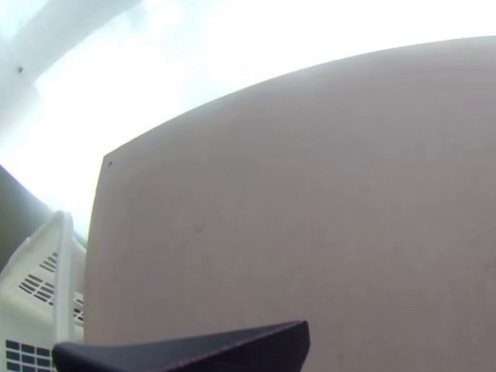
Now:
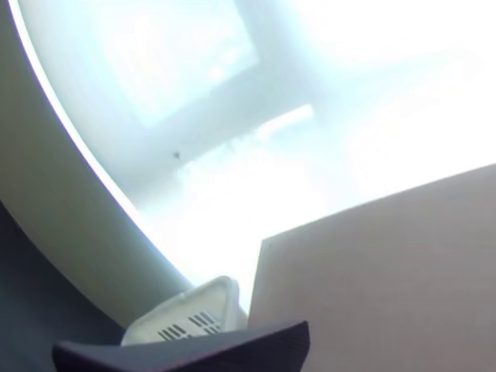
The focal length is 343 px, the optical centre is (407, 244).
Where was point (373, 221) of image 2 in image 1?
[222, 126]
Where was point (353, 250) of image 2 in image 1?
[194, 165]
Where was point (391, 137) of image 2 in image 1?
[261, 22]
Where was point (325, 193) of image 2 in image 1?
[183, 93]
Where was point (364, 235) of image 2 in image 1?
[209, 144]
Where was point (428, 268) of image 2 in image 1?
[280, 188]
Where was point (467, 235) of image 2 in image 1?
[336, 144]
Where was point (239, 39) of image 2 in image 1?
out of view
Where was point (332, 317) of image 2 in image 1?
[165, 258]
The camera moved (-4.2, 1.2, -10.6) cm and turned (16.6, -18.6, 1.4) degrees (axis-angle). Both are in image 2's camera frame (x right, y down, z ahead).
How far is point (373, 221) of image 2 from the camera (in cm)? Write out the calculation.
Same point in image 1: (222, 126)
Lens distortion: too large to triangulate
Estimated depth: about 52.7 cm
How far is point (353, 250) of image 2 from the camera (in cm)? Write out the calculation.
Same point in image 1: (194, 165)
Lens distortion: too large to triangulate
Estimated depth: about 49.7 cm
